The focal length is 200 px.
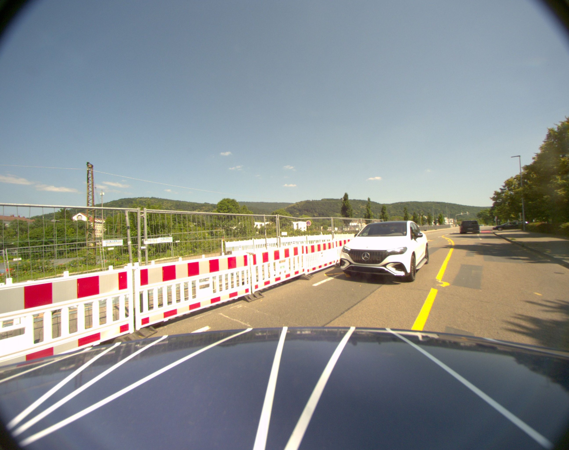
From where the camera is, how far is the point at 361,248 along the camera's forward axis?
19.3ft

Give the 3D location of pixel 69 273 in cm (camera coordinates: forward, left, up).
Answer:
(1408, 1523, -324)

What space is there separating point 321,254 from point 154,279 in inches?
206

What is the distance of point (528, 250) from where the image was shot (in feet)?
35.3

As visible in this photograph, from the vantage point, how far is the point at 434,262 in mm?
8471

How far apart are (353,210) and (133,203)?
2337 centimetres

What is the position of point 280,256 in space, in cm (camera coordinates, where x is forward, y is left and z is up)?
(541, 14, -79)

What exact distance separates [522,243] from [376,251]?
14470mm

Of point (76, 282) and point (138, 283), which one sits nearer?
point (138, 283)

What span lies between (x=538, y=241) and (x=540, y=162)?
11216 millimetres

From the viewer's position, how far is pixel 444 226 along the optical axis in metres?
66.3

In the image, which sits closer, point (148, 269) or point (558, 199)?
point (148, 269)

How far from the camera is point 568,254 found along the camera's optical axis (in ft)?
28.3

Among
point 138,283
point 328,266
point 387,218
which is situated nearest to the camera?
point 138,283

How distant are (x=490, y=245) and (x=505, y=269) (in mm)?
9307

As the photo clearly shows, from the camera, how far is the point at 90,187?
22110 millimetres

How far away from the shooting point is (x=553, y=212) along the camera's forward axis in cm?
1816

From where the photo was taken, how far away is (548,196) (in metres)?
16.5

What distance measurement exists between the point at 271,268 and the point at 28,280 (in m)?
18.3

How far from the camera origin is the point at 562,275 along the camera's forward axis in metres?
5.97

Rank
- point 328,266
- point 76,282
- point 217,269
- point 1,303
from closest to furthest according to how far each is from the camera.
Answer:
1. point 1,303
2. point 217,269
3. point 328,266
4. point 76,282

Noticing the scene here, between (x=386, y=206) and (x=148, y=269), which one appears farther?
(x=386, y=206)

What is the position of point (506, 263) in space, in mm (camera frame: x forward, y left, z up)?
(7767, -8599, -1401)
